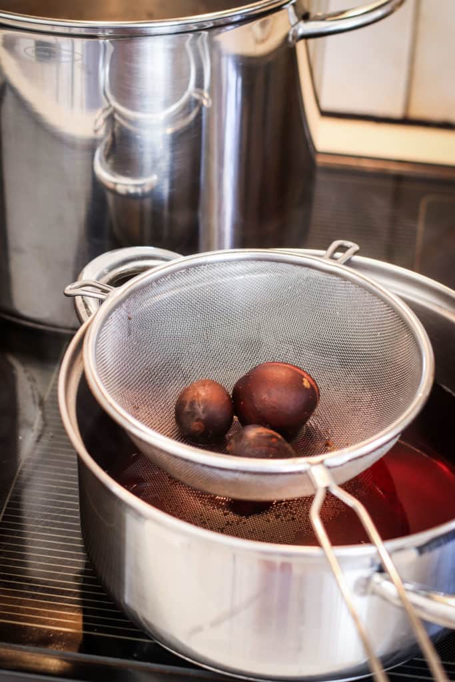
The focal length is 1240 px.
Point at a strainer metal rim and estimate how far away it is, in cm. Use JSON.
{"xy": [250, 461], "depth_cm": 62.7}
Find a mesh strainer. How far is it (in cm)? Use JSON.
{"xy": [246, 336], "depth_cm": 78.4}
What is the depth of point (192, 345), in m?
0.77
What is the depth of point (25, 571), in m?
0.73
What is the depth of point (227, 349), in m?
0.78
